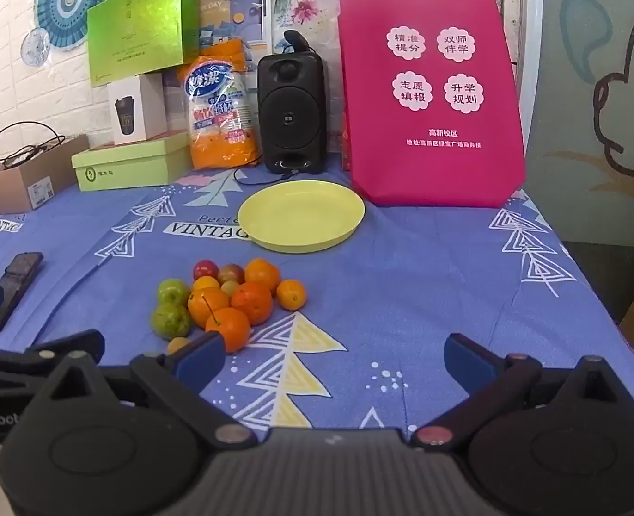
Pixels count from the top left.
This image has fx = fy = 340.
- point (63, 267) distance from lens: 431 millimeters
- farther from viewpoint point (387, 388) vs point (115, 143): Point (115, 143)
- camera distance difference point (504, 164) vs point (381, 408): 250 millimeters
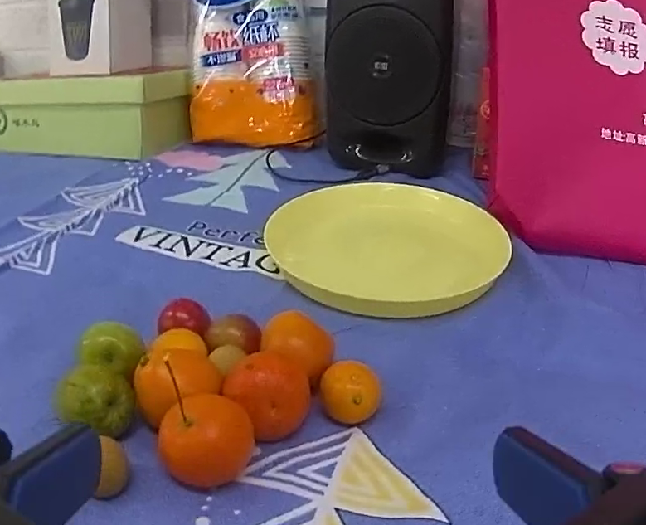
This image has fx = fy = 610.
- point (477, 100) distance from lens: 690 millimeters
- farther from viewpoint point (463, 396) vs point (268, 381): Point (463, 396)
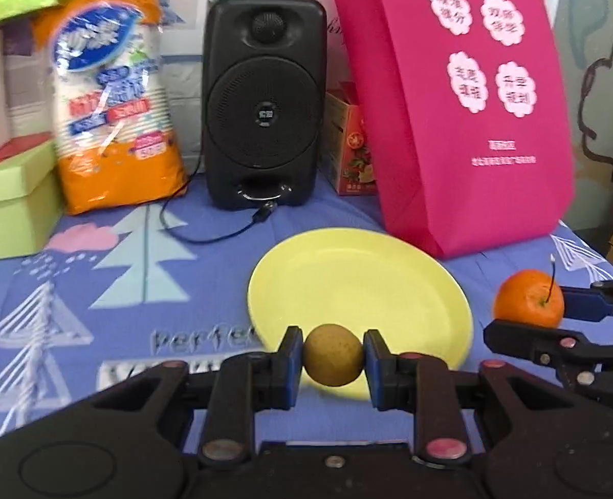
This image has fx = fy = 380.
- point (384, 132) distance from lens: 366 millimeters
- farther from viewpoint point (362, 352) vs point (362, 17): Point (362, 17)
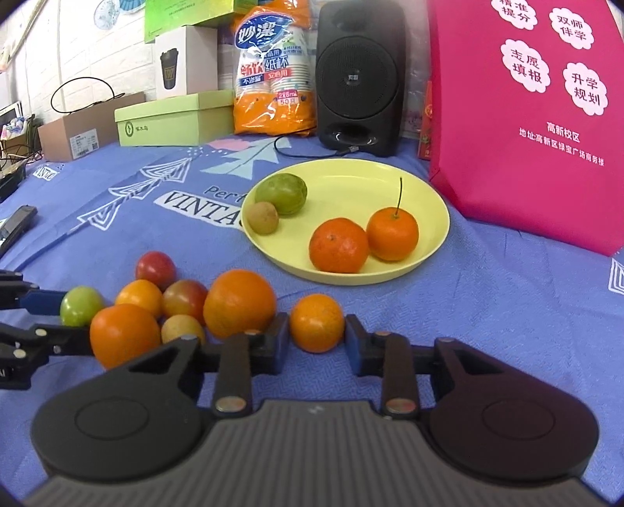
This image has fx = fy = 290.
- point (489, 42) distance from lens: 216 millimeters
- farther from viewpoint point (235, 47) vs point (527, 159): Point (235, 47)
